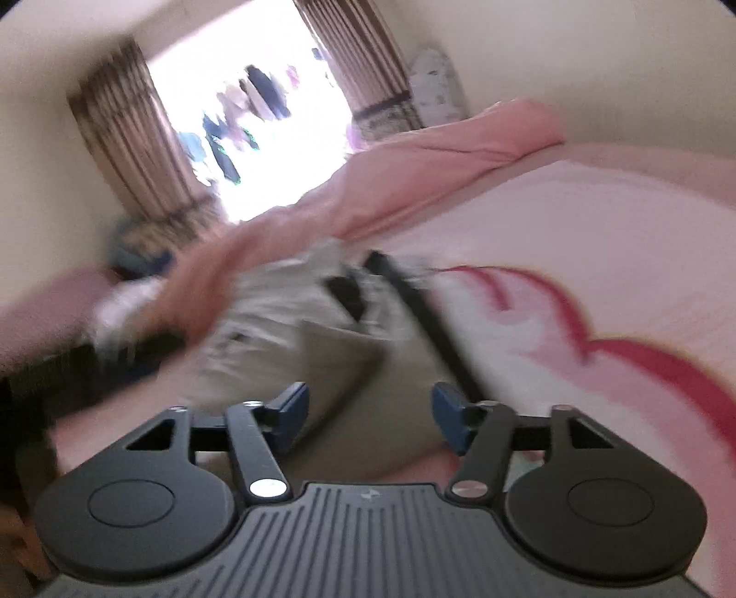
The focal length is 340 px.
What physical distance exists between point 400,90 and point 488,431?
2.425 metres

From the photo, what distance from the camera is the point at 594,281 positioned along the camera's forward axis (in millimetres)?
257

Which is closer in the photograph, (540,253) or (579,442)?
(579,442)

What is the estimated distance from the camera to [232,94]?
2290 mm

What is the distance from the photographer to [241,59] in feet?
7.109

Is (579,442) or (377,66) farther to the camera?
(377,66)

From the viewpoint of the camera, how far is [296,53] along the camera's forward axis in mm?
2208

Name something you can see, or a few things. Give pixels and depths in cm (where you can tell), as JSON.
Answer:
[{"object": "curtain", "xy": [138, 152], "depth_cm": 186.7}, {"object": "window", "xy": [258, 134]}]

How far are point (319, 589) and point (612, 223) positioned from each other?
418 mm

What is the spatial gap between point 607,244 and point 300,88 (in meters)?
2.922

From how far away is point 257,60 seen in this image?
7.287 ft

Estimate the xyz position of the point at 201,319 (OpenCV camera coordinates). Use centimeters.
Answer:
(-38.8, 1.5, 71.1)

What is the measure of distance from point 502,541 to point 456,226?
49.2 cm

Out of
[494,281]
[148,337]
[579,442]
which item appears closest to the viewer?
[579,442]

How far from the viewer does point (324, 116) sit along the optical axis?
2530 millimetres

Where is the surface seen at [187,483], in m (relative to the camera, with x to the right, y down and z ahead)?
(-0.035, 0.033, 0.053)

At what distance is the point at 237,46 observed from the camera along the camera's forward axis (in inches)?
80.75

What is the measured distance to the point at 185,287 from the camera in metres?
0.700
